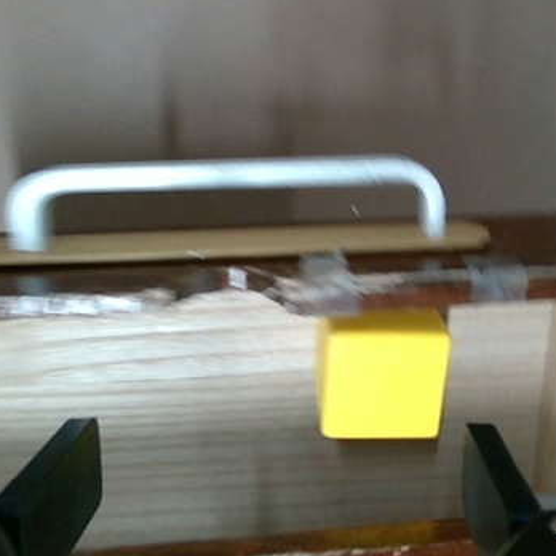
For this frame, decide whether the end effector is aligned with the yellow block at (384, 376) to within 2.7 cm.
No
How far is the white bar handle at (226, 176) from my fingertips in centimeters? A rough figure will do.
Around 11 cm
Still short of the yellow block at (384, 376) after the jaws advance 20 cm straight ahead?
No
